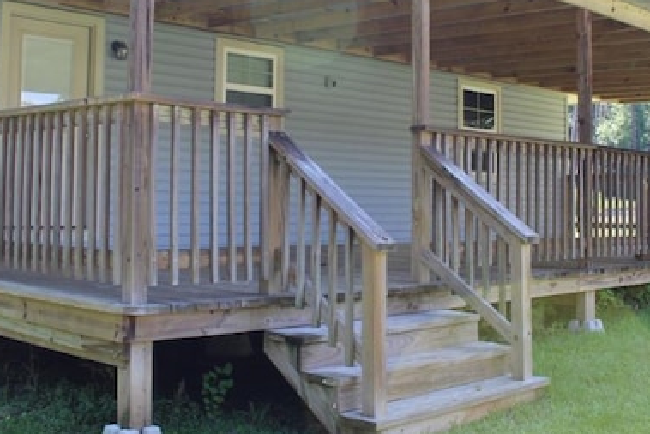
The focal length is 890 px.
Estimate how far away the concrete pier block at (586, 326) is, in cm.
752.3
